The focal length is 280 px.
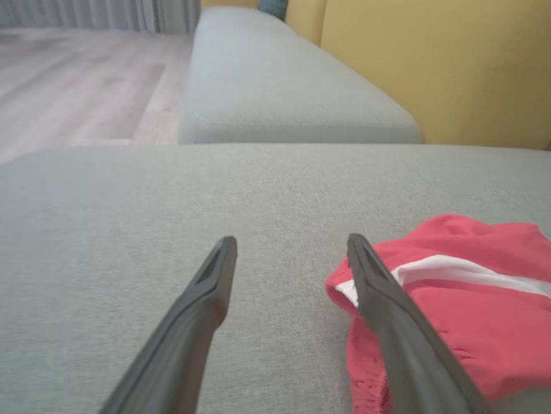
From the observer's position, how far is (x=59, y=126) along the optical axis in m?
1.228

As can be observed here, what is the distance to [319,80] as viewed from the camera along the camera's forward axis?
2.423ft

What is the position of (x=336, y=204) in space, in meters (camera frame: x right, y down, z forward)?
(0.065, -0.003, 0.297)

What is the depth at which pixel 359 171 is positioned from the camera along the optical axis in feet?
1.187

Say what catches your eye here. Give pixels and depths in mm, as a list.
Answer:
- shorts (486,305): 147 mm

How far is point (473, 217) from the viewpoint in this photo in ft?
0.967

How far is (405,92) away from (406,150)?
1.461 ft

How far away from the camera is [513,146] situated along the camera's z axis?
639 mm

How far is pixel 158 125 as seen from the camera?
51.39 inches

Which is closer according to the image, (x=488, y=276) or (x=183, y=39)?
(x=488, y=276)

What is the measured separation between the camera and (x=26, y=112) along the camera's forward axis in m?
1.310

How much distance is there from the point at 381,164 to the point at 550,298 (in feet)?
0.812

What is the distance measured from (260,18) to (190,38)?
151.7 cm

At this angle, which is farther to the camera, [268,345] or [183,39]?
[183,39]

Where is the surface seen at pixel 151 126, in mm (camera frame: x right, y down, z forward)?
(-552, -359, 1290)

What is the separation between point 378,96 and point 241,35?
0.759 m

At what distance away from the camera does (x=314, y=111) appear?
614 mm

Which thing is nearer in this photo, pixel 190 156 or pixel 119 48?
pixel 190 156
